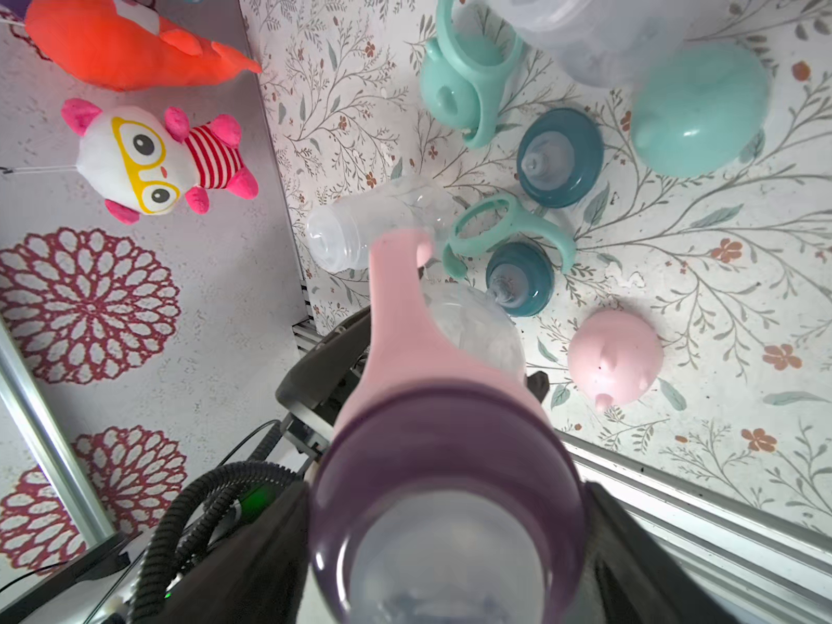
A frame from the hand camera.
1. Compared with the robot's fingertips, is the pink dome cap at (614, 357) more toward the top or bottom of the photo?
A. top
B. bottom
A
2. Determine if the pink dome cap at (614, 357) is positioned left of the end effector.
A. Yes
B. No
B
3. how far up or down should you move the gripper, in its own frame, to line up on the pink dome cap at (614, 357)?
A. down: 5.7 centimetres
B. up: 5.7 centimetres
A
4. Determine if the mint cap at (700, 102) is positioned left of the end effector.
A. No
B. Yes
A
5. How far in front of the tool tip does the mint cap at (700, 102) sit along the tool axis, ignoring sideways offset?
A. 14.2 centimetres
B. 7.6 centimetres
A
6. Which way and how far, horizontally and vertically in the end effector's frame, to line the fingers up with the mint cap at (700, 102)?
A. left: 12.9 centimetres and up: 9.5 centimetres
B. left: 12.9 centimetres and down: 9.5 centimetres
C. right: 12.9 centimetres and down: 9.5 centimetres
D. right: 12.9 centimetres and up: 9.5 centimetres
D
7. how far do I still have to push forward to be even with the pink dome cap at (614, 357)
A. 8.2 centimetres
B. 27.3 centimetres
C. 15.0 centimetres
C
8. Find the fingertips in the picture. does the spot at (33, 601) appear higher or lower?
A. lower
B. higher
A
